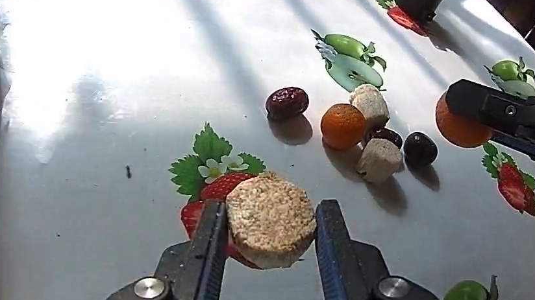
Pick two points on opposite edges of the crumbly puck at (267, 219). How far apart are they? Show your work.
Actual span ≈ 2.5 cm
Edge pixels: (228, 225), (314, 214)
Span in the image = √((314 − 228)² + (225 − 214)²) = 87 px
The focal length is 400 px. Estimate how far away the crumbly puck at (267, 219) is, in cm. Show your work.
Depth = focal length × actual span / span in the image = 400 × 2.5 / 87 = 11.5 cm
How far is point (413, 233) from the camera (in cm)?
24.2
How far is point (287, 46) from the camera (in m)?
0.338
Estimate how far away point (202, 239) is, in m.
0.098
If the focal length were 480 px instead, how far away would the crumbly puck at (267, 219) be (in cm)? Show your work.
Depth = focal length × actual span / span in the image = 480 × 2.5 / 87 = 13.8 cm
